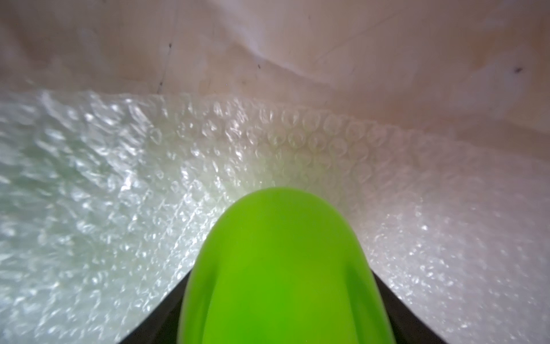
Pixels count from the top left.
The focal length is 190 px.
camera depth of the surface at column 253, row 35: 8.9 centimeters
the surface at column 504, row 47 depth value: 7.6 centimeters
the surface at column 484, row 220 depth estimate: 10.5 centimeters
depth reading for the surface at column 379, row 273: 13.8 centimeters
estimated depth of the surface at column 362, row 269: 8.6 centimeters
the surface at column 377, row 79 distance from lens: 8.8 centimeters
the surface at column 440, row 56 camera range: 8.1 centimeters
